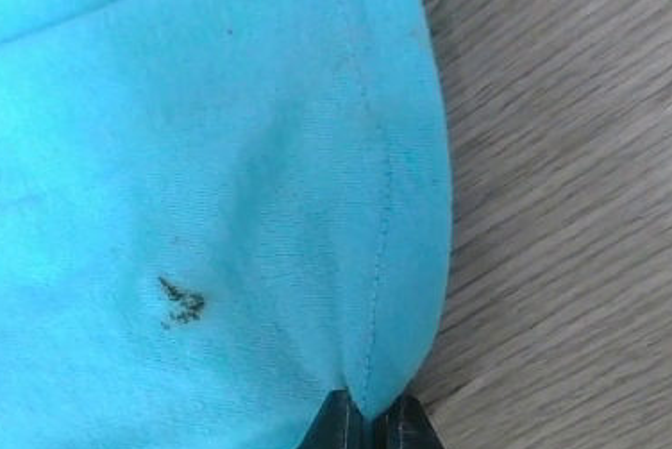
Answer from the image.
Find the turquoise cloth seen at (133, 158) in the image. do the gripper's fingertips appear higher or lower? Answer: Lower.
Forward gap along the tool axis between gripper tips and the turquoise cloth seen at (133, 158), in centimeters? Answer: 3.3 centimeters.
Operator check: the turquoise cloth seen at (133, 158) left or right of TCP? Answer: Left.
